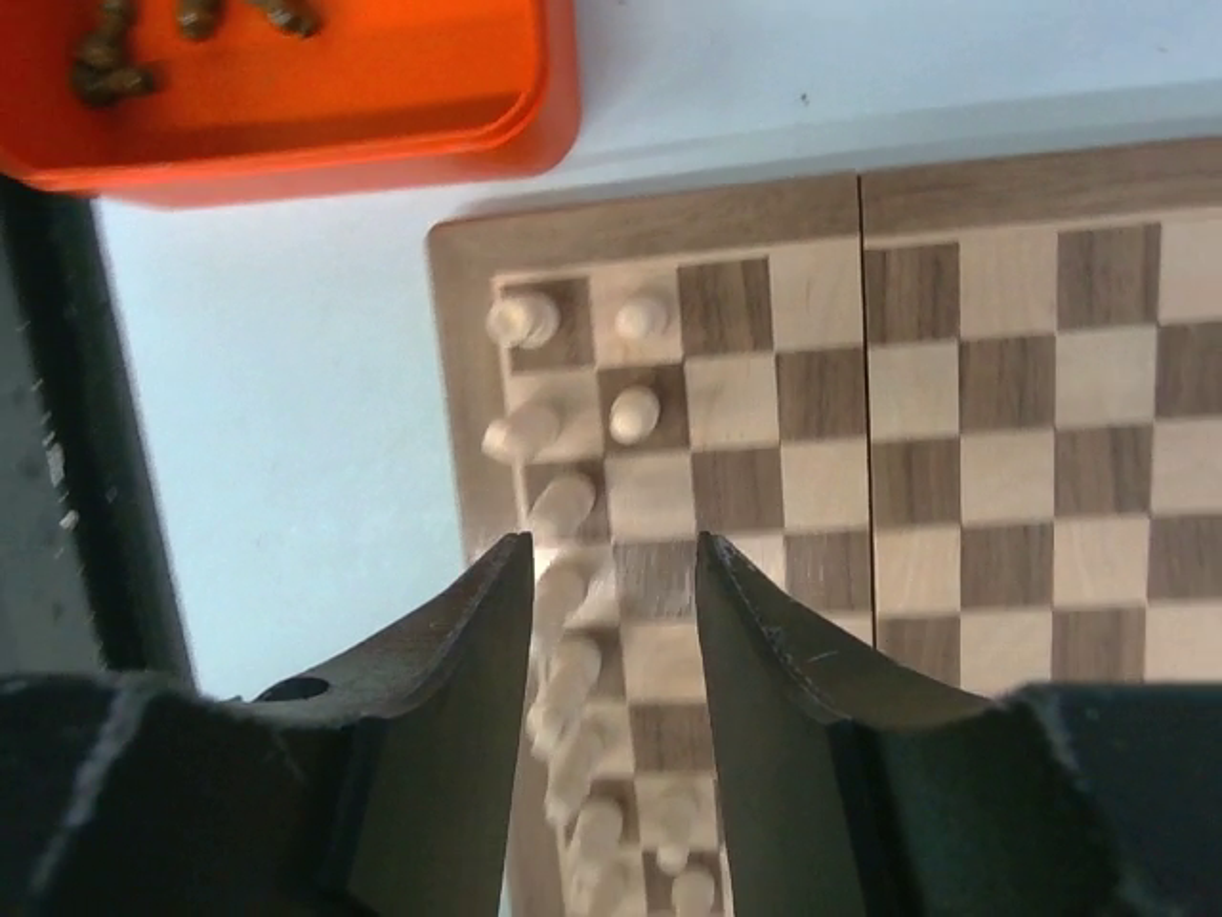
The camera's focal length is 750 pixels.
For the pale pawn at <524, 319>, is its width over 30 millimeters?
Nope
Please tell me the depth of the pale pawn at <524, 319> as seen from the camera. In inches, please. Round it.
9
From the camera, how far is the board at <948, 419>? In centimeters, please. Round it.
24
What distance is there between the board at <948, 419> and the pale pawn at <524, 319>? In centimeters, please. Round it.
14
